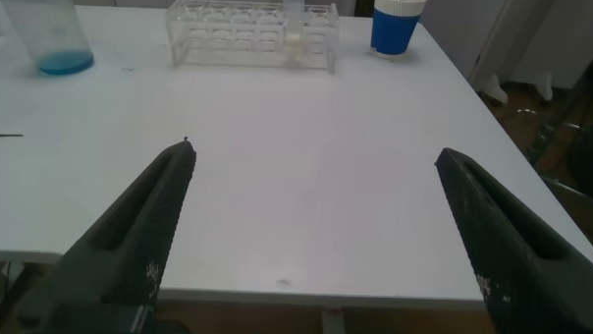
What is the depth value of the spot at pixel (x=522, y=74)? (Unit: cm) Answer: Estimated at 179.1 centimeters.
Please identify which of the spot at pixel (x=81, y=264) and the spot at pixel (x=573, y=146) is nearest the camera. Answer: The spot at pixel (x=81, y=264), it seems.
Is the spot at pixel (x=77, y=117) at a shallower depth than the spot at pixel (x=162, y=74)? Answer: Yes
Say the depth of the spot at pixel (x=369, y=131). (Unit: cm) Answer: That's 37.6 centimeters.
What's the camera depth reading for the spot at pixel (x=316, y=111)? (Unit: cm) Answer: The depth is 39.9 centimeters.
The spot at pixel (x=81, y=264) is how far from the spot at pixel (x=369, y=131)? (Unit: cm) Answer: About 34.1 centimeters, straight-line.
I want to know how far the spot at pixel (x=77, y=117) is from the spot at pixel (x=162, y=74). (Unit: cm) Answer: About 12.9 centimeters.
